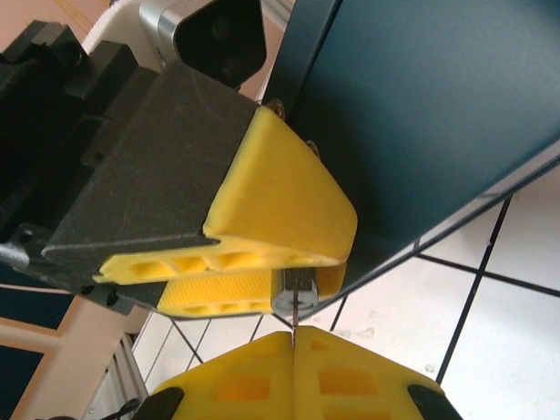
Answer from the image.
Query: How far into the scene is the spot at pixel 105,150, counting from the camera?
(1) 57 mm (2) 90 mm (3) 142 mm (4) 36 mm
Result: 2
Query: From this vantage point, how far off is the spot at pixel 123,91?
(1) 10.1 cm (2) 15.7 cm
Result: 1
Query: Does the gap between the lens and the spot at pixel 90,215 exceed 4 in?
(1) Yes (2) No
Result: 2
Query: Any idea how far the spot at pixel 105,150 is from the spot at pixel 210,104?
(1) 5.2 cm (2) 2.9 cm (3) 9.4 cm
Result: 2
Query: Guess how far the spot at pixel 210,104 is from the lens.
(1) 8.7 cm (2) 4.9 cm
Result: 1
